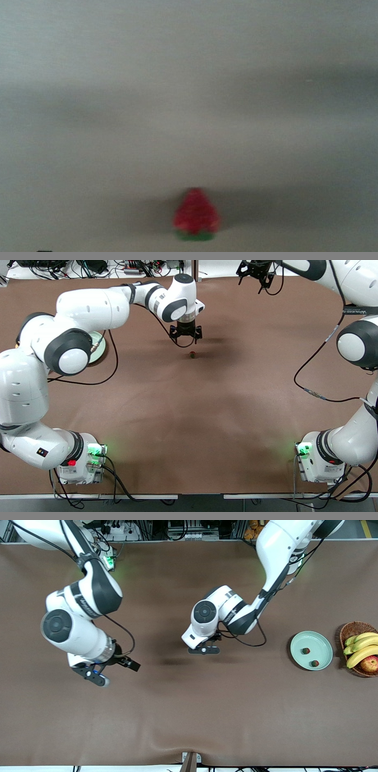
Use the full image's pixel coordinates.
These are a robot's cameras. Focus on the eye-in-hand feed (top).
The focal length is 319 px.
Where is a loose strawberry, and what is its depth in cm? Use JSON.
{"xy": [197, 215], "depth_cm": 22.7}
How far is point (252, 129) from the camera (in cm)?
22.1
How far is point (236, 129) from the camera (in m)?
0.22
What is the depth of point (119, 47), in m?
0.21
